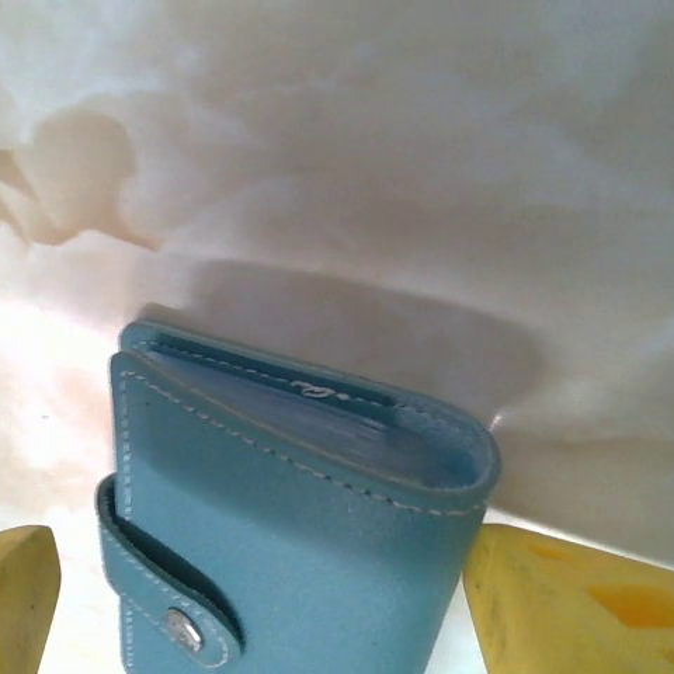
[INFO] L/R offset from the jaws to the card holder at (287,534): Right: 0.4 cm
